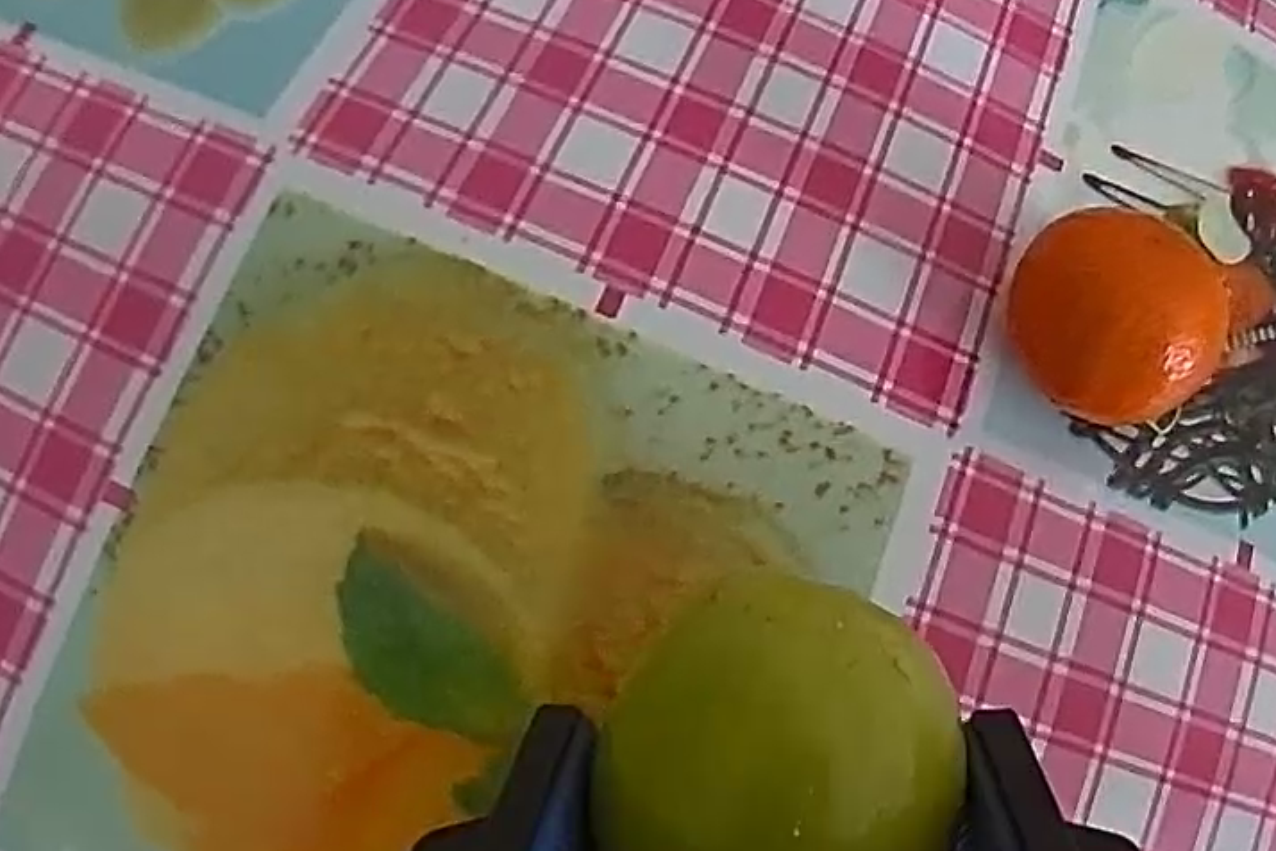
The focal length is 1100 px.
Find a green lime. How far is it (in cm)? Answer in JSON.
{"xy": [778, 764], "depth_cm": 10.1}
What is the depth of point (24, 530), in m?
0.140
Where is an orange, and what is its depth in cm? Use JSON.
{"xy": [1116, 304], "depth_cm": 16.3}
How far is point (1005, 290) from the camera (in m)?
0.192
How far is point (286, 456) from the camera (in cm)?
15.4
